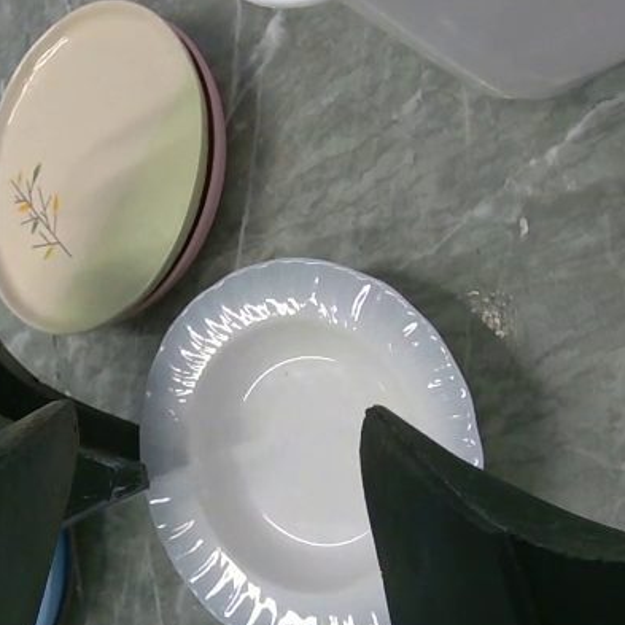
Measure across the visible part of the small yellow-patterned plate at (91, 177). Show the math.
True span ≈ 20.6 cm
Edges: (59, 333), (128, 3)
Apparent span = √((128 − 59)² + (333 − 3)²) = 337 px
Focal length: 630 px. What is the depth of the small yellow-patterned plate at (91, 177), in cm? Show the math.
Depth = focal length × true span / apparent span = 630 × 20.6 / 337 = 38.5 cm
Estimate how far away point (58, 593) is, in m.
0.412
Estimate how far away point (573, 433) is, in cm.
25.6
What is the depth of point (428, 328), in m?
0.248
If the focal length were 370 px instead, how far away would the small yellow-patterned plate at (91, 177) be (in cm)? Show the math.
Depth = focal length × true span / apparent span = 370 × 20.6 / 337 = 22.6 cm
